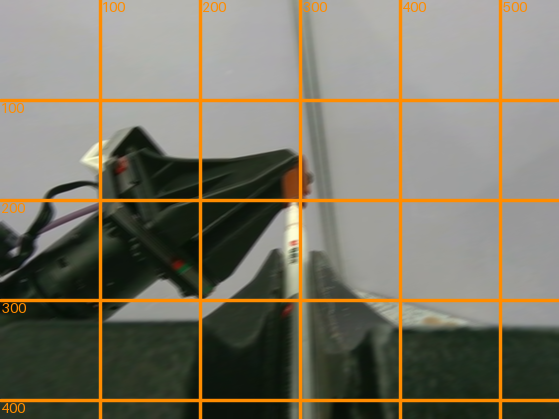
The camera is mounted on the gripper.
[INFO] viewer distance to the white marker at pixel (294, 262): 5.4 in
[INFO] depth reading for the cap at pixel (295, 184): 7.9 in
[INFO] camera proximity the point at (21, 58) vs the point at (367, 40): The point at (21, 58)
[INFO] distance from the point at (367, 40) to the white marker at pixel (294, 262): 29.0 in
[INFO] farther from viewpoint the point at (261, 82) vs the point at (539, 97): The point at (261, 82)
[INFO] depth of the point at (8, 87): 20.1 in
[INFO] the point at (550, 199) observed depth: 24.2 in
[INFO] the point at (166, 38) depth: 25.6 in
